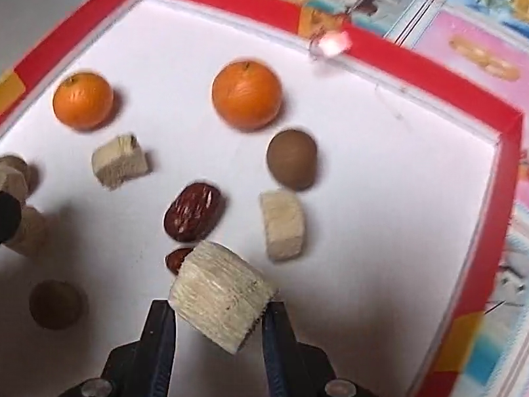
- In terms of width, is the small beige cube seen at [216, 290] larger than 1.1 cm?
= Yes
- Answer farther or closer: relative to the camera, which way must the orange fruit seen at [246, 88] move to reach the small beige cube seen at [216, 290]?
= closer
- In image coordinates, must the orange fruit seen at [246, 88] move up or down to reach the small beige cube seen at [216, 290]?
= down
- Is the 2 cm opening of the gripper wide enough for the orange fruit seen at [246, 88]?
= No
